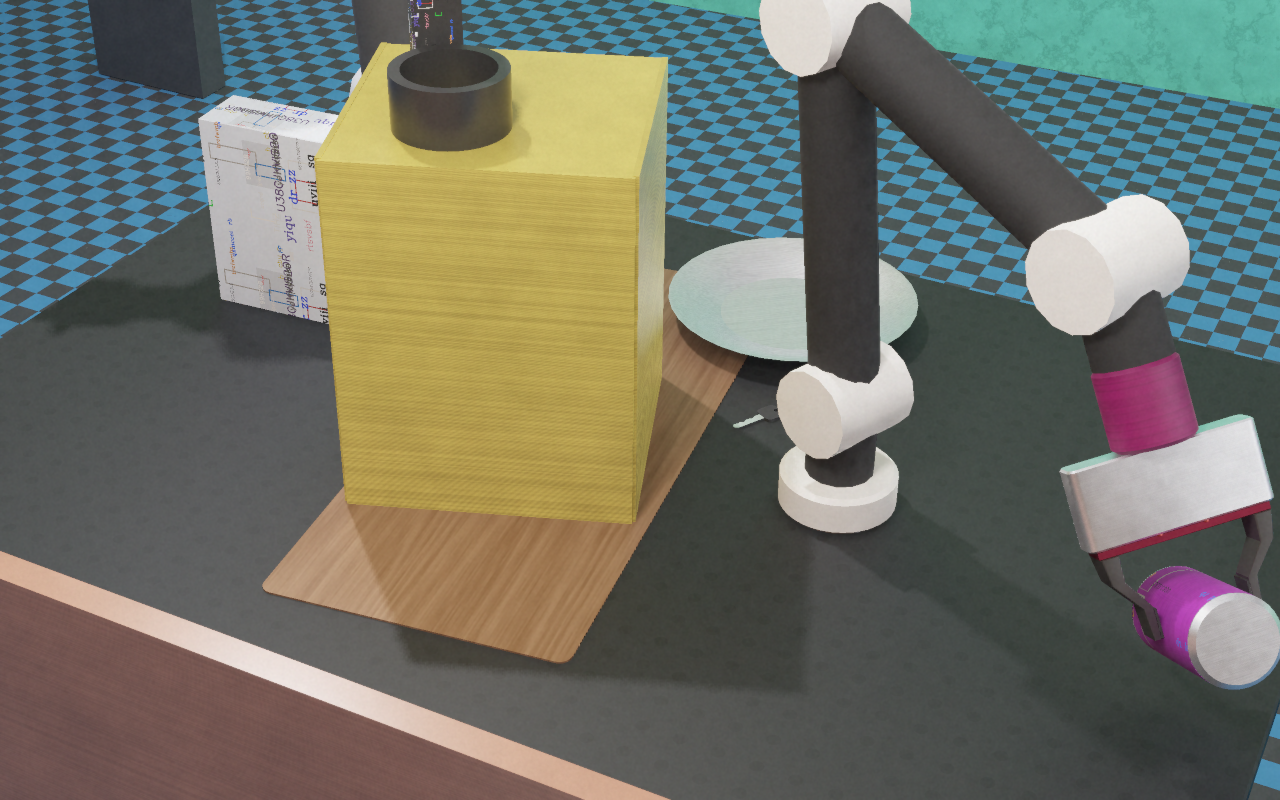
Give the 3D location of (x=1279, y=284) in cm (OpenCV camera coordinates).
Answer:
(123.7, -22.3, 365.2)

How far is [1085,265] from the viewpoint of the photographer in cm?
126.4

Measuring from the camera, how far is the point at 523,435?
1.534m

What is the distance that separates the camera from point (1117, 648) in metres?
1.446

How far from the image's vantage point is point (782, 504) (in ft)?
5.203

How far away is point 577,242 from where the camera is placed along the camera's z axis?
1.432 m

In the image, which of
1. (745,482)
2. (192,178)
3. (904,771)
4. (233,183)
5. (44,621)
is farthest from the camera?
(192,178)

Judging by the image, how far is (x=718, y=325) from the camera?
1.831 meters

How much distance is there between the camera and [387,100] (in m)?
1.512

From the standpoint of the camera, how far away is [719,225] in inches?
150.95

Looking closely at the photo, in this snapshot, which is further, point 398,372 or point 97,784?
point 398,372

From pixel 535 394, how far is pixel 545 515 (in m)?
0.120

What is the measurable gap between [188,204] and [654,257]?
250.1 cm

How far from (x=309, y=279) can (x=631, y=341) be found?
1.549 feet

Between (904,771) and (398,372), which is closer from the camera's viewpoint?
(904,771)

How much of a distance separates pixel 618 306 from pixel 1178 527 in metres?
0.448

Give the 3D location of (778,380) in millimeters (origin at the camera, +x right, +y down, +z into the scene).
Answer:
(129, -18, 1765)

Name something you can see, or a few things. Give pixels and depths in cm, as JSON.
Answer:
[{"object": "can", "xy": [1211, 627], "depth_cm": 126.3}]
